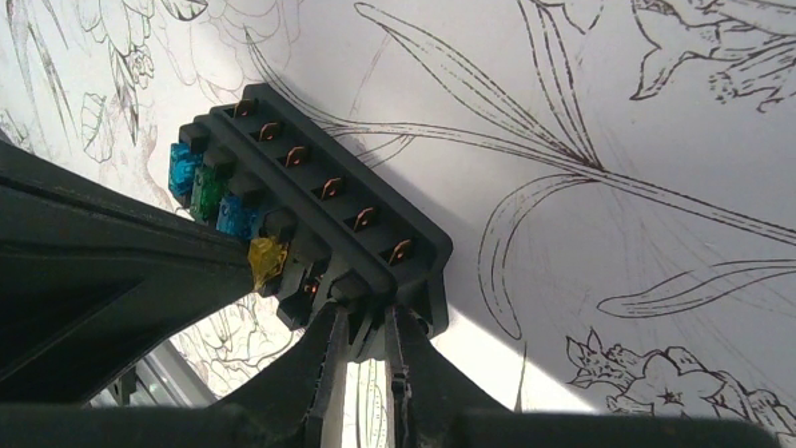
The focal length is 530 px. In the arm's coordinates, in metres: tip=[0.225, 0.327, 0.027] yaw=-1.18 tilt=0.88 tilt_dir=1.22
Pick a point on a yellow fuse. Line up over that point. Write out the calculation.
Yellow fuse: pixel (265, 260)
Where the gripper would land: (408, 290)
Gap right in the image ≈ -0.026 m
Gap up in the image ≈ 0.014 m
Image right, in the arm's axes = (cos(yaw), sin(yaw)) = (cos(-1.18), sin(-1.18)) = (0.381, -0.925)
Image up, in the arm's axes = (-sin(yaw), cos(yaw)) = (0.925, 0.381)
Move = gap right × image right + gap up × image up = -0.026 × (0.381, -0.925) + 0.014 × (0.925, 0.381) = (0.003, 0.029) m
Goal = tip + move = (0.225, 0.327) + (0.003, 0.029) = (0.228, 0.356) m
Distance to move = √(0.003² + 0.029²) = 0.029 m
Lined up before moving (within 0.02 m)? 0.029 ≥ 0.02, so no
